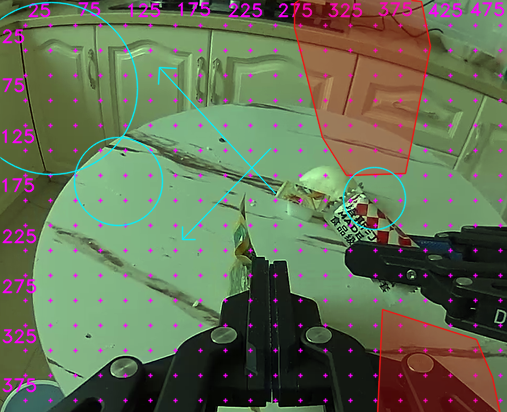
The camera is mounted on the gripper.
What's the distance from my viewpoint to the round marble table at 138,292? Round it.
26 centimeters.
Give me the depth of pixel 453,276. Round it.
12 centimeters.
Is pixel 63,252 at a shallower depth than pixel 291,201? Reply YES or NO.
YES.
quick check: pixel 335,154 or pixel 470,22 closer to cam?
Pixel 335,154.
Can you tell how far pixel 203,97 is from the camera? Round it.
95 centimeters.
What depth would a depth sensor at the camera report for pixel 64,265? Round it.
26 centimeters.
